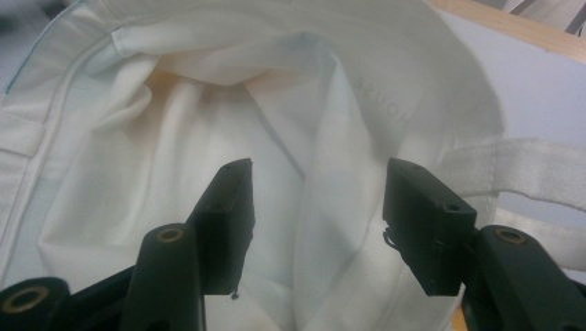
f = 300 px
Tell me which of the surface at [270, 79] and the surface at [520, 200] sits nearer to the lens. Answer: the surface at [520, 200]
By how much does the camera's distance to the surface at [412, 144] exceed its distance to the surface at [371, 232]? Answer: 25 millimetres
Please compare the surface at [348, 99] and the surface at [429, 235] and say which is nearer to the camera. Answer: the surface at [429, 235]
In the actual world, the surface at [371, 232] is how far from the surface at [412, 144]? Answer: 58 millimetres
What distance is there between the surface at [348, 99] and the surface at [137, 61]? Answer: 157 millimetres
